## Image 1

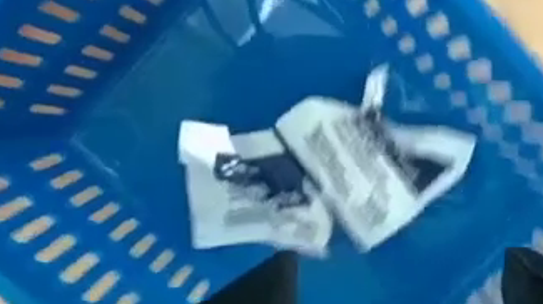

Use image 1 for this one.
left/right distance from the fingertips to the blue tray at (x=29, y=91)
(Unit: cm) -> left 8.9 cm
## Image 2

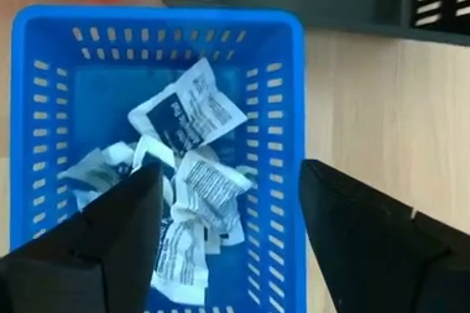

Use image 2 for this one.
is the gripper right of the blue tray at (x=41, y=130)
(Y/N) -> Y
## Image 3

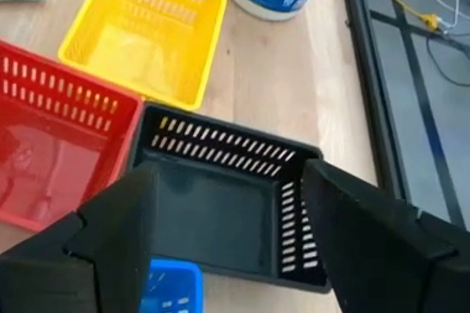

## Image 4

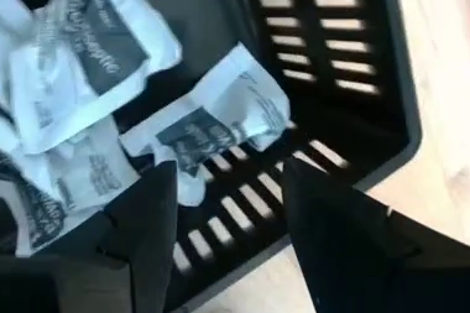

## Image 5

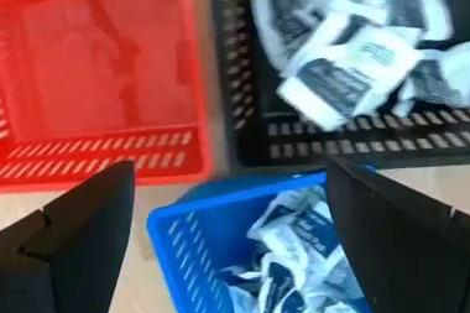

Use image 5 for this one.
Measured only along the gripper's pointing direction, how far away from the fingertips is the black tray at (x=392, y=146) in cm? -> around 7.0 cm
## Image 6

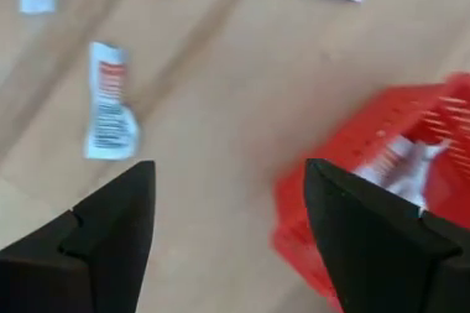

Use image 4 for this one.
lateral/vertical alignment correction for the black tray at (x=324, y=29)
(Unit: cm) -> right 2.8 cm, up 3.7 cm
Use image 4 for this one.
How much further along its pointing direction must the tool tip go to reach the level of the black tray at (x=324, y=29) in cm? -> around 1.9 cm
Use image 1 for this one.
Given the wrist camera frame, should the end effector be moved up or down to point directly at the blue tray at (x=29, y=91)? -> up
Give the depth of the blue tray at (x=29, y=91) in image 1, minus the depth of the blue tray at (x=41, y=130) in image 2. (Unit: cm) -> -3.5 cm
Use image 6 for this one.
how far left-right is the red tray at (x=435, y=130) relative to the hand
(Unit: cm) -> right 12.5 cm
